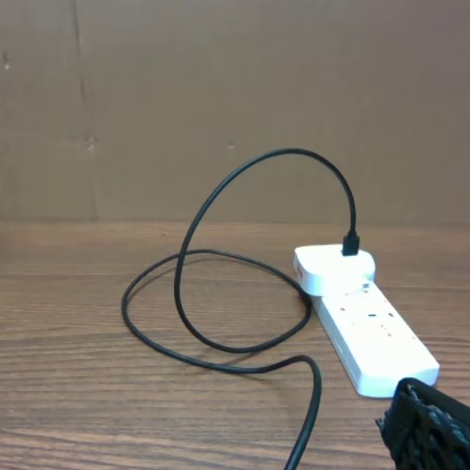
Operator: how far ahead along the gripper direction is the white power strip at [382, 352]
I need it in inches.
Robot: 8.0 inches along the approach axis.
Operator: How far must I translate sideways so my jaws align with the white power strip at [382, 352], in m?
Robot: Maybe 0.158 metres right.
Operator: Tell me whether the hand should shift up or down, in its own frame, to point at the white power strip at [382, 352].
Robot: Move down.
